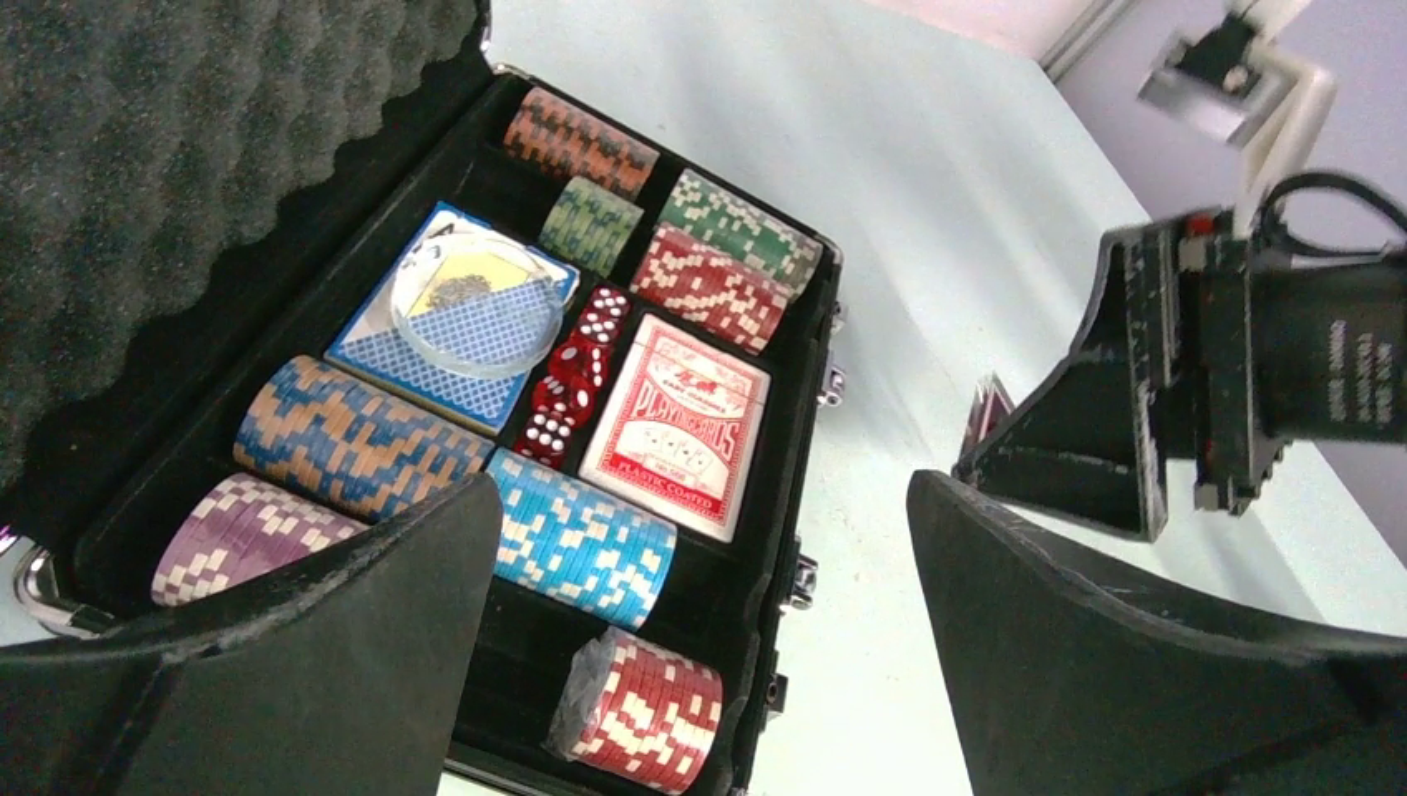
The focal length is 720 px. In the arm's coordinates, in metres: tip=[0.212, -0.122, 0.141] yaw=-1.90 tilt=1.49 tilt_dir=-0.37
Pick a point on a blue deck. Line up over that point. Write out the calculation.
Blue deck: pixel (455, 317)
Spot straight below the gripper: (552, 633)
Error right in the picture: about -0.054 m
Error up in the picture: about 0.108 m
Picture right, in the arm's axes = (cos(yaw), sin(yaw)) = (cos(-1.90), sin(-1.90)) = (-0.323, -0.946)
Picture up, in the arm's axes = (-sin(yaw), cos(yaw)) = (0.946, -0.323)
Move = error right * picture right + error up * picture up = -0.054 * (-0.323, -0.946) + 0.108 * (0.946, -0.323) = (0.120, 0.016) m
New position = tip + move = (0.212, -0.122) + (0.120, 0.016) = (0.332, -0.106) m
Distance to move = sqrt(0.120^2 + 0.016^2) = 0.121 m
Lined up before the move (within 0.02 m)? 0.121 >= 0.02, so no
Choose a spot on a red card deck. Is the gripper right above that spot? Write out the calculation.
Red card deck: pixel (684, 425)
Spot straight below the gripper: (552, 633)
Error right in the picture: about 0.044 m
Error up in the picture: about 0.089 m
Picture right, in the arm's axes = (cos(yaw), sin(yaw)) = (cos(-1.90), sin(-1.90)) = (-0.323, -0.946)
Picture up, in the arm's axes = (-sin(yaw), cos(yaw)) = (0.946, -0.323)
Move = error right * picture right + error up * picture up = 0.044 * (-0.323, -0.946) + 0.089 * (0.946, -0.323) = (0.070, -0.070) m
New position = tip + move = (0.212, -0.122) + (0.070, -0.070) = (0.282, -0.192) m
Distance to move = sqrt(0.070^2 + (-0.070)^2) = 0.099 m
Lined up (within 0.02 m)? 0.099 >= 0.02, so no
